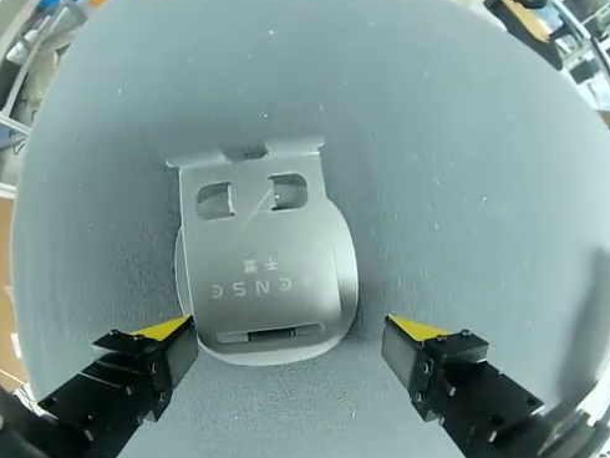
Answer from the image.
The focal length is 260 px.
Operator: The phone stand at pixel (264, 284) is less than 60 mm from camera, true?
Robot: No.
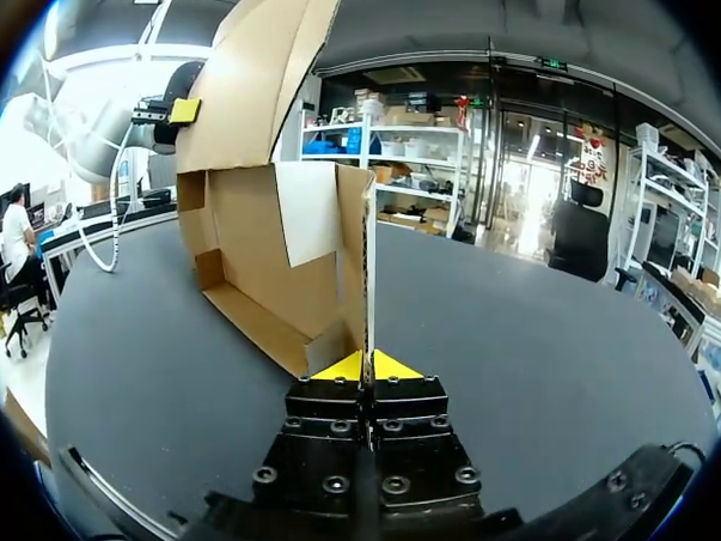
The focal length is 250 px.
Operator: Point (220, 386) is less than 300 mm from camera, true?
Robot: Yes.
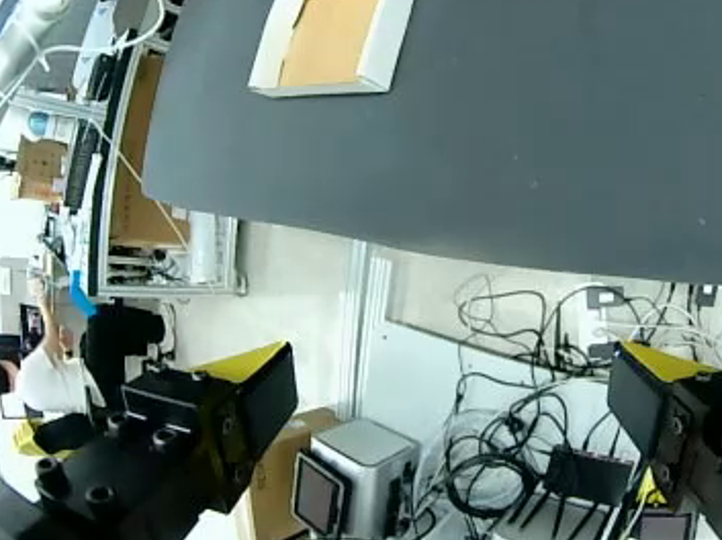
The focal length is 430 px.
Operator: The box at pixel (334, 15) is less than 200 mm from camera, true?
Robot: No.
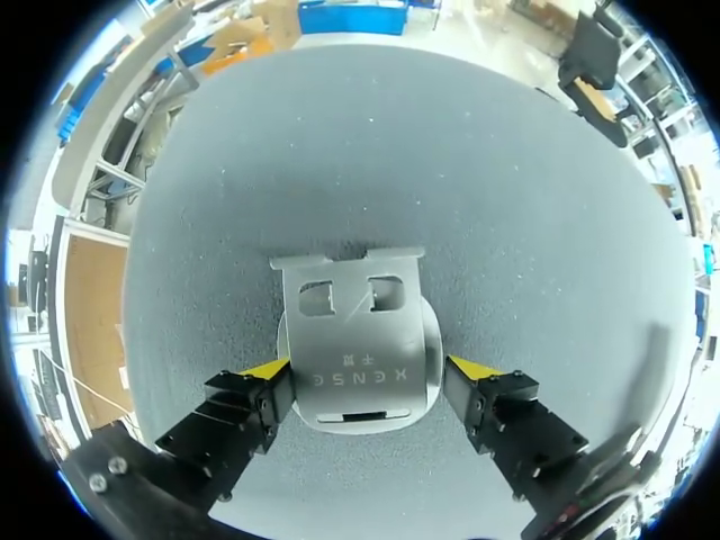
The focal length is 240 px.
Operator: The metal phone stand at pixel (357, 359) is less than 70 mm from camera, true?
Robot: No.
